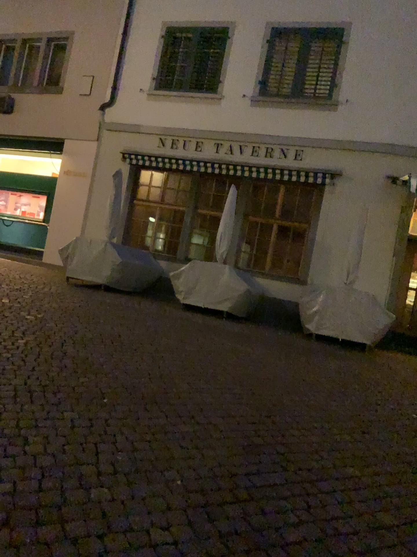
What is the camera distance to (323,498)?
252 cm

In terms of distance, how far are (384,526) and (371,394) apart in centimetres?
248

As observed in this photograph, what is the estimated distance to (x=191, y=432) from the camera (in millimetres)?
3057

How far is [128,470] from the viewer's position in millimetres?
2453

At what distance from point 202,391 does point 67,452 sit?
62.3 inches

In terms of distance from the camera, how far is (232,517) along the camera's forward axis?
219 centimetres

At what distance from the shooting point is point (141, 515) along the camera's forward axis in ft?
6.86

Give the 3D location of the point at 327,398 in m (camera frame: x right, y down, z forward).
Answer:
(1.12, 1.17, 4.32)

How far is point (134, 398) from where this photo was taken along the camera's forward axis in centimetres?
349

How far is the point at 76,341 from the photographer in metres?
4.59

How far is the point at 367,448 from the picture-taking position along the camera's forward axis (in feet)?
10.9

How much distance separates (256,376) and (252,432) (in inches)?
56.1

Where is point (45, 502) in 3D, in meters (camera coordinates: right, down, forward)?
(-0.72, 1.01, 2.04)

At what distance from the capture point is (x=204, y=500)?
2.30 metres

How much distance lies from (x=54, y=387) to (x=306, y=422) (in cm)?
193

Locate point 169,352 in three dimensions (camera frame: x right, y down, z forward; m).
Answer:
(-0.41, 0.85, 4.93)
